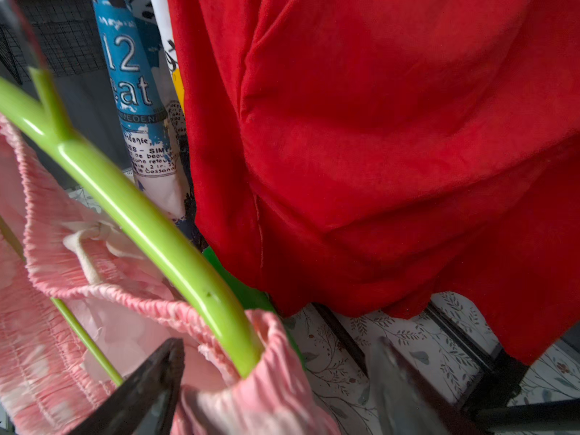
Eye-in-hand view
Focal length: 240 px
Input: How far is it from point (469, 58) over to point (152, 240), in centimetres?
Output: 17.3 centimetres
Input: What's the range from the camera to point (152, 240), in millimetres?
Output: It's 73 millimetres away.
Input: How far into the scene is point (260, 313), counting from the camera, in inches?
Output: It's 3.1 inches away.
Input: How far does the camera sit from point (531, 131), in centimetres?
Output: I'd estimate 16.4 centimetres.
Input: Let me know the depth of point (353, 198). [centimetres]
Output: About 18.6 centimetres from the camera.
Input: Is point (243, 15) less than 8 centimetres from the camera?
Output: Nope
